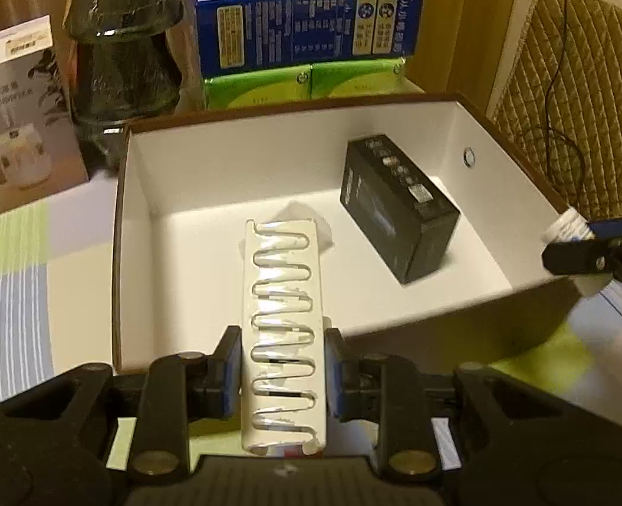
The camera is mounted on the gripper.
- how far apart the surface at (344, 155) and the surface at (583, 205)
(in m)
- Straight line: 0.693 m.
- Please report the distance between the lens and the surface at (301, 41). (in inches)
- Somewhere near 18.3 in.
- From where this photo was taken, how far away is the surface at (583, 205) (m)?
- The depth is 0.836 m.
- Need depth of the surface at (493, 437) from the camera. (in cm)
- Approximately 6.6 cm.
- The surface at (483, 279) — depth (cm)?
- Roughly 40.9 cm from the viewpoint.
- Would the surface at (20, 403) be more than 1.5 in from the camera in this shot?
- yes
